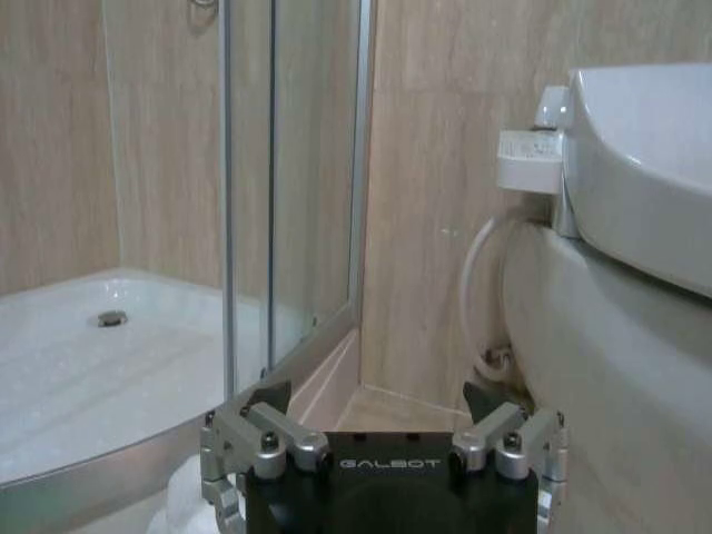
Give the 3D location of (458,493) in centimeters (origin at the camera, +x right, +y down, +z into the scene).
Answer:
(3.3, 5.5, 11.8)

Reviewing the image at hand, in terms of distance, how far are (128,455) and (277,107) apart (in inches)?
16.23

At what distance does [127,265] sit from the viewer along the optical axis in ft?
3.95

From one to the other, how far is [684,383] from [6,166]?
1.32 metres

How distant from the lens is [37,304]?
95.6 centimetres

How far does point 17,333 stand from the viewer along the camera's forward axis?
2.841 ft

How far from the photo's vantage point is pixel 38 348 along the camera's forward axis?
834mm

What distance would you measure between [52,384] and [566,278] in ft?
3.04

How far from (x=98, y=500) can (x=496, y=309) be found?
0.78 metres

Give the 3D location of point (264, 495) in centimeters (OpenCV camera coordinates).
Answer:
(-3.1, 5.4, 11.5)

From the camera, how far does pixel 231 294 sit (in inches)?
21.82

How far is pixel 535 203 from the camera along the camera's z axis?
0.59 metres

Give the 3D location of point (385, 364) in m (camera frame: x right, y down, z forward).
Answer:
(0.068, 0.186, 0.963)

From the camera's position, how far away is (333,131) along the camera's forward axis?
0.76 m

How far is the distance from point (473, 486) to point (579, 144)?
1.191 feet

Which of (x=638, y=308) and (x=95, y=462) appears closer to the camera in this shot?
(x=638, y=308)

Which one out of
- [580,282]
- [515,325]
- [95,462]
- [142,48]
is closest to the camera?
[580,282]

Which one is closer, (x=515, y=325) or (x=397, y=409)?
(x=515, y=325)

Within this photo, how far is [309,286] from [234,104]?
304 mm

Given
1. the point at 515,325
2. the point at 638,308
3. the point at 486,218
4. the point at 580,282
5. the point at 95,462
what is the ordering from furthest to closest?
the point at 486,218 > the point at 515,325 > the point at 95,462 > the point at 580,282 > the point at 638,308

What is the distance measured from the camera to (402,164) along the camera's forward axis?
34.58 inches

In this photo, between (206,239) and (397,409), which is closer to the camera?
(397,409)

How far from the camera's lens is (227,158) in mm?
515
